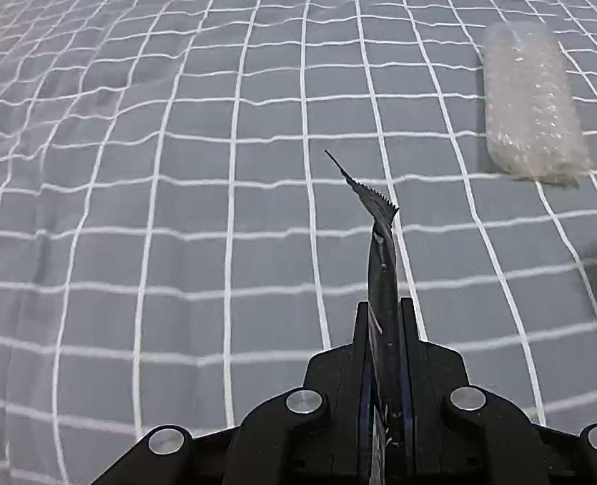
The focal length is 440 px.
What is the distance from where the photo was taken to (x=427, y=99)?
294 mm

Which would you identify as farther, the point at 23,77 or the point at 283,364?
the point at 23,77

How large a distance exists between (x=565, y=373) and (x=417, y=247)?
10.5cm

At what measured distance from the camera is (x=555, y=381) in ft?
0.587

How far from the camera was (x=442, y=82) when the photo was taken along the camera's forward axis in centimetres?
30.3

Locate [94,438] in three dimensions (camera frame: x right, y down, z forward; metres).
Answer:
(-0.105, 0.096, 0.186)

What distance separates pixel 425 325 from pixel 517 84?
0.579 feet

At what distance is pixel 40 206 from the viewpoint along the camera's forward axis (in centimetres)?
26.0

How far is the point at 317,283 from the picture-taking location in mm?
227

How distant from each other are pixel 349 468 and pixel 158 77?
0.328 m

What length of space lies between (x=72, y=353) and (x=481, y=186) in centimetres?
25.5

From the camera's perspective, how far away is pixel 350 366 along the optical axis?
0.094m

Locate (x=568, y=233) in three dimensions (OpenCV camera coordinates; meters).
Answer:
(0.158, -0.004, 0.225)

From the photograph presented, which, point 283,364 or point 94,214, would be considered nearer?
point 283,364

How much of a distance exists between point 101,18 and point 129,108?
0.189m

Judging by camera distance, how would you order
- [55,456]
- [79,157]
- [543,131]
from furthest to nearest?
[79,157], [543,131], [55,456]

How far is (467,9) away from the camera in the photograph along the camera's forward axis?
0.370m

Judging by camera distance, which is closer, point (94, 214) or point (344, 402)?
point (344, 402)

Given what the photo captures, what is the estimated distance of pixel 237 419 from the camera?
19.0 cm

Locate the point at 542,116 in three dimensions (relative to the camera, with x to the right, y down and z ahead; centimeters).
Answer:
(15.1, -7.9, 23.7)

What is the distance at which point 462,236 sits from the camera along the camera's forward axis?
0.234 meters

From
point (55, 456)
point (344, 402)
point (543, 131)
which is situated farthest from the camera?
point (543, 131)

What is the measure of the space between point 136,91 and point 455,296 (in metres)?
0.274
